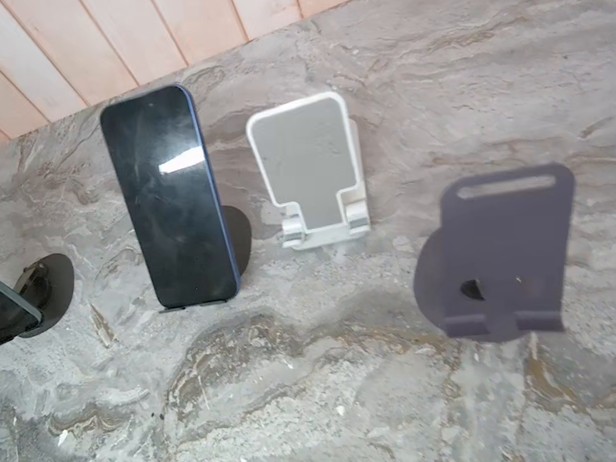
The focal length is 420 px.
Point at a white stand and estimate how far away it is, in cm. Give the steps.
Position in the image: (305, 133)
Edges: (292, 101), (337, 241)
Apparent size = √((337 - 292)² + (241 - 101)²) = 147 px
Physical size ≈ 10.5 cm
Depth = focal length · physical size / apparent size = 420 · 10.5 / 147 = 30.0 cm
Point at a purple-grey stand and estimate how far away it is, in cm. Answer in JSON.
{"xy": [492, 258], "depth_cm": 21.9}
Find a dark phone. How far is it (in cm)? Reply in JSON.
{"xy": [151, 126], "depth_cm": 28.7}
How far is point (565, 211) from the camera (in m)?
0.200
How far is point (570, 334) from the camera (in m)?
0.251
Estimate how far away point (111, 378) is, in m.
0.361
